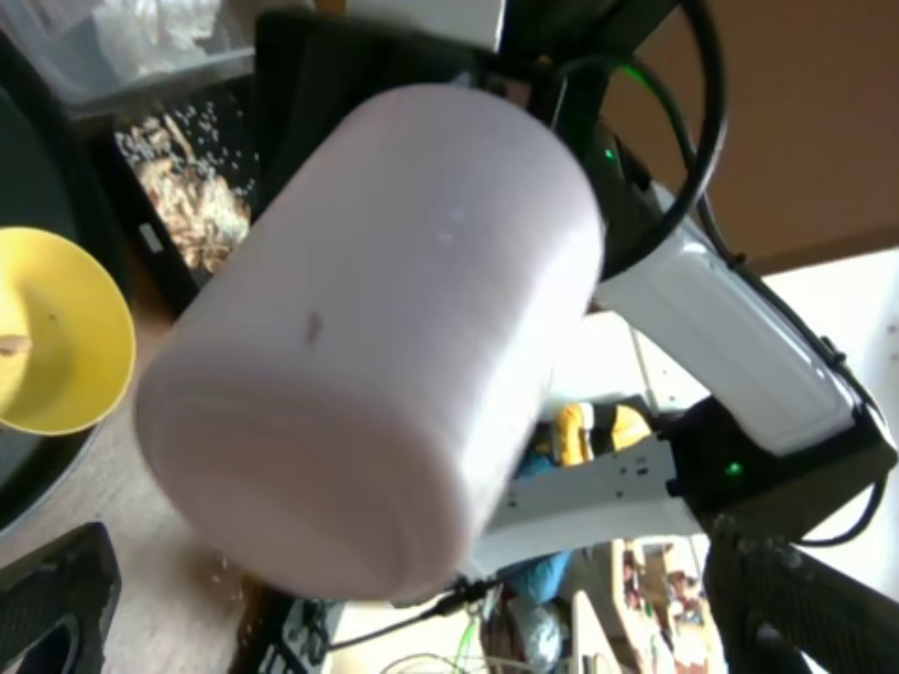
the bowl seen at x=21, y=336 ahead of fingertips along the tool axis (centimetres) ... 26.7
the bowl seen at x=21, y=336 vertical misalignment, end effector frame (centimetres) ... down by 9.2
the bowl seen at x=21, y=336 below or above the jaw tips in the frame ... above
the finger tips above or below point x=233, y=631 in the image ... above
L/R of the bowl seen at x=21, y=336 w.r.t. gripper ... left
